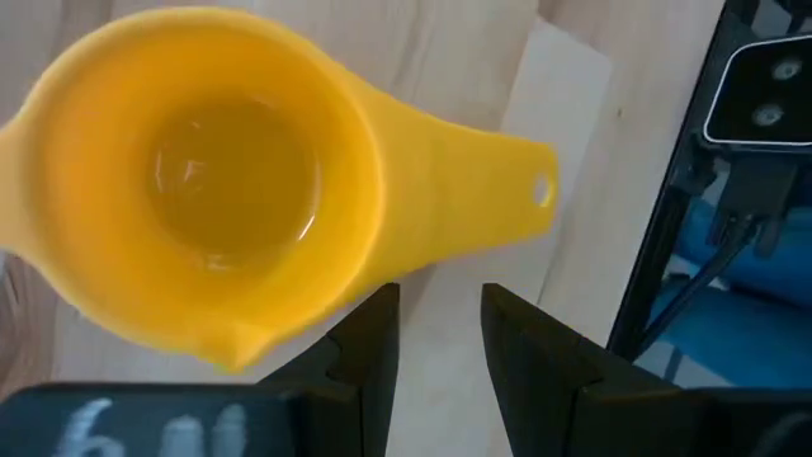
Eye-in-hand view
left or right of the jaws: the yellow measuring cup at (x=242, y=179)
left

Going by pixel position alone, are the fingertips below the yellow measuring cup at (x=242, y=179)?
yes

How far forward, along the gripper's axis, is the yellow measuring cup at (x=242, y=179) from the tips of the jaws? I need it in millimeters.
17 mm

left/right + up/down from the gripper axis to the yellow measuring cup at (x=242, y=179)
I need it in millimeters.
57 mm left; 30 mm up

